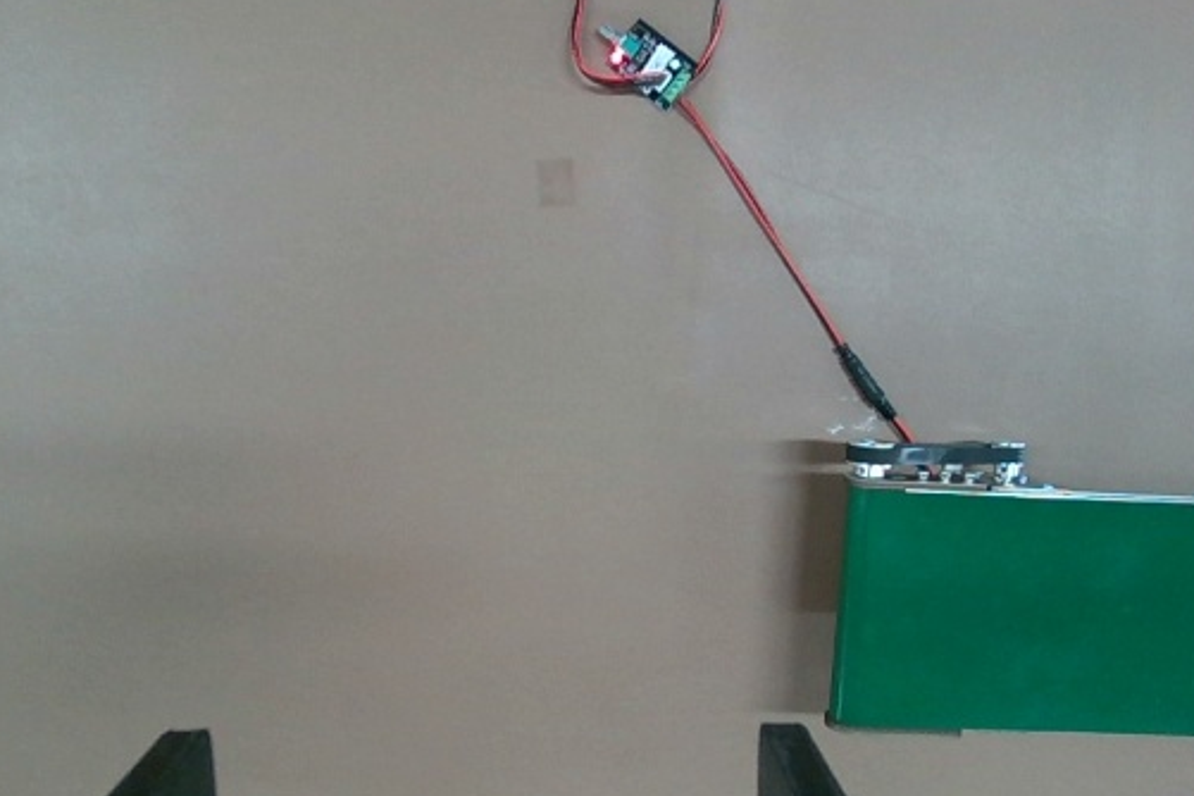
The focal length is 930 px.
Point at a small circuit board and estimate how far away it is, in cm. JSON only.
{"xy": [642, 53], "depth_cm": 57.6}
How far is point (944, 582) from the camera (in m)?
0.557
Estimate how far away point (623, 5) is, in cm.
58.2
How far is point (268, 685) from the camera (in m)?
0.622
